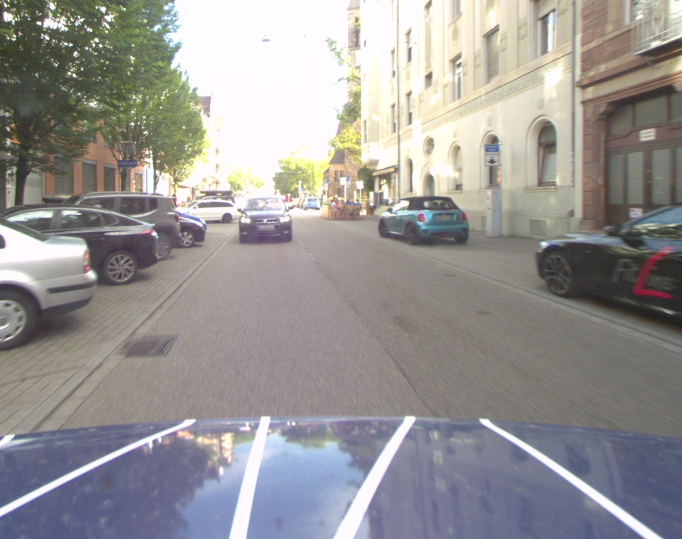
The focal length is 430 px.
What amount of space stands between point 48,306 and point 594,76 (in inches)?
490

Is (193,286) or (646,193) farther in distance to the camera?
(646,193)

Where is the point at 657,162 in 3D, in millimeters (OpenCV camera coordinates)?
(6458, -2340, 9999)

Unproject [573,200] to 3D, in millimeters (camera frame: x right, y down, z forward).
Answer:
(5895, -1905, 12225)

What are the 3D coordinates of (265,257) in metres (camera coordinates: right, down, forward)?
(-2.15, -0.33, 11.65)

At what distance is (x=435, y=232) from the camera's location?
12.8m

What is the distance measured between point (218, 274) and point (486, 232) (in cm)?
1123

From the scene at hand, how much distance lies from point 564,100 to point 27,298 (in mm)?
13422

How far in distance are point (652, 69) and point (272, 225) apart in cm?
1031

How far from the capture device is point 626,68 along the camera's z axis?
32.8 ft

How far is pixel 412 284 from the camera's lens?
8.22 meters

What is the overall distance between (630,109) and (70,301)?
39.8 feet

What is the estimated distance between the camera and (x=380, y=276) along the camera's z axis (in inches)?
355

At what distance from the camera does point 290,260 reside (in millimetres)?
11150

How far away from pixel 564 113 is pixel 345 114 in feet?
123

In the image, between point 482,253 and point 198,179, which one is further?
point 198,179

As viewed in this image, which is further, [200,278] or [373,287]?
[200,278]

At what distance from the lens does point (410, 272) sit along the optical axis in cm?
943

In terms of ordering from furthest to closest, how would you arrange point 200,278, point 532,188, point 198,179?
point 198,179 > point 532,188 > point 200,278

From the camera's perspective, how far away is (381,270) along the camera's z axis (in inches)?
380

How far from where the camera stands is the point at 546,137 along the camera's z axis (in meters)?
14.1

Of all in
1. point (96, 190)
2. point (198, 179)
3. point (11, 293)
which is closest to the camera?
point (11, 293)

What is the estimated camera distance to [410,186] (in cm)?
2591
